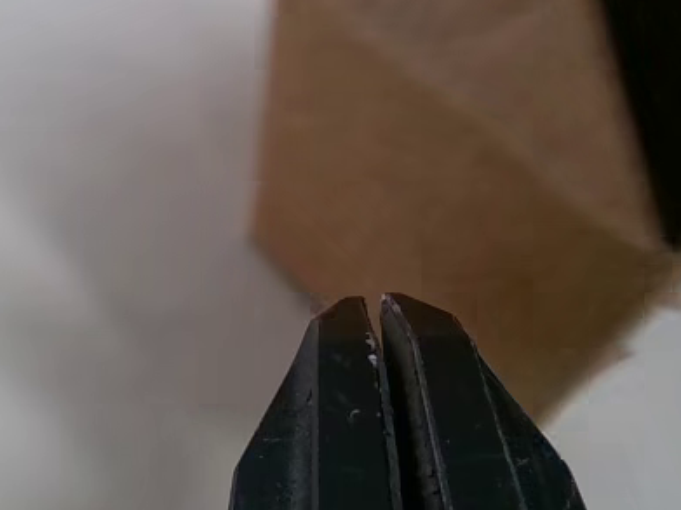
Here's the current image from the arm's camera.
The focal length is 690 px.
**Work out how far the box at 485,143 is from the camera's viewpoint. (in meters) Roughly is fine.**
Roughly 0.08 m

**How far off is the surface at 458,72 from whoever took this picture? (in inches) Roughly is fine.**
Roughly 3 in

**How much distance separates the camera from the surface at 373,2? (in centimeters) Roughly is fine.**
Roughly 8 cm

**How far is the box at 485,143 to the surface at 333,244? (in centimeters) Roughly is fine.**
Roughly 4 cm

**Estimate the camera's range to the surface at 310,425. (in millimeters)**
Roughly 67 mm

